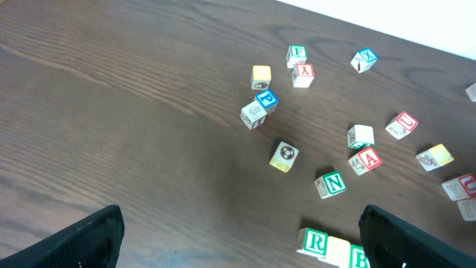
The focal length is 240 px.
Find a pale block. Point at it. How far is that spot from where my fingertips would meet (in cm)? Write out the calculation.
Where the fingertips would meet: pixel (237, 219), depth: about 9.5 cm
Pale block: pixel (262, 71), depth: about 41.9 cm
Forward = object depth - fingertip depth = 41.9 - 9.5 = 32.4 cm
Right of the fingertips: about 4.0 cm
Down from the fingertips: about -14.3 cm
Straight-line distance = sqrt(forward^2 + right^2 + down^2) = sqrt(32.4^2 + 4.0^2 + (-14.3)^2) = 35.6 cm
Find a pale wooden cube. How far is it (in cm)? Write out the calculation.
Pixel: (286, 152)
Edge pixels: (278, 168), (290, 146)
Size in pixels = sqrt((290 - 278)^2 + (168 - 146)^2) = 25 px
Actual size: about 3.8 cm
Distance from the camera = focal length * actual size / size in pixels = 240 * 3.8 / 25 = 36.5 cm
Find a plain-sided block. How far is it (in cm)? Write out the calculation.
Pixel: (366, 58)
Edge pixels: (357, 53), (371, 66)
Size in pixels = sqrt((371 - 357)^2 + (66 - 53)^2) = 19 px
Actual size: about 3.7 cm
Distance from the camera = focal length * actual size / size in pixels = 240 * 3.7 / 19 = 46.7 cm
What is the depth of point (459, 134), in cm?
43.7
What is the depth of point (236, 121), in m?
0.41
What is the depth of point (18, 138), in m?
0.36
